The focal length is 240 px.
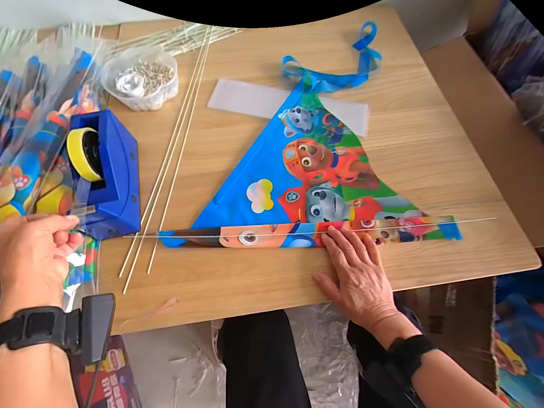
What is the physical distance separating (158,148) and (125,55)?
0.897 ft

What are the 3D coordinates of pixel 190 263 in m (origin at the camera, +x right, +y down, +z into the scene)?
(-0.136, 0.099, 0.406)

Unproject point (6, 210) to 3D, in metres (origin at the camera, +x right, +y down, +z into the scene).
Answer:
(-0.380, 0.010, 0.348)

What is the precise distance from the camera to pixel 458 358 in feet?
1.529

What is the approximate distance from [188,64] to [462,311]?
85.6 cm

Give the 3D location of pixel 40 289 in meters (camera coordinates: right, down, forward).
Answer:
(-0.241, 0.089, 0.253)

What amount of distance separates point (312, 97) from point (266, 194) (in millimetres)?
267

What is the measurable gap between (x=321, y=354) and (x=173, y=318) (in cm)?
59.9

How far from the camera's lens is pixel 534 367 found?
490mm

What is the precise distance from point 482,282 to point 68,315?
69.2cm

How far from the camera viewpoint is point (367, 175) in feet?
1.588

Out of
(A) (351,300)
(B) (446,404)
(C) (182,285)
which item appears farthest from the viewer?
(C) (182,285)

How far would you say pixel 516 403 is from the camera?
427mm

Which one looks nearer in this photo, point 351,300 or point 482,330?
point 351,300

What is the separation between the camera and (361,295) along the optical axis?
36.1 centimetres

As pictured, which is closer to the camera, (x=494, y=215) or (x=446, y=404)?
(x=446, y=404)

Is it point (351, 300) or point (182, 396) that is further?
point (182, 396)

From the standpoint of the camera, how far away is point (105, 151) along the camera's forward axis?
38.6 centimetres

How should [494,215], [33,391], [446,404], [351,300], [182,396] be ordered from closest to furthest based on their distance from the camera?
[33,391]
[446,404]
[351,300]
[494,215]
[182,396]

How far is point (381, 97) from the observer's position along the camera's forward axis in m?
0.572

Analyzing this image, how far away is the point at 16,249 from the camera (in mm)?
254

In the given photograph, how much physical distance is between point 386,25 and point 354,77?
9.47 inches

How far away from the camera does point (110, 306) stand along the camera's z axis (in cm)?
28.2
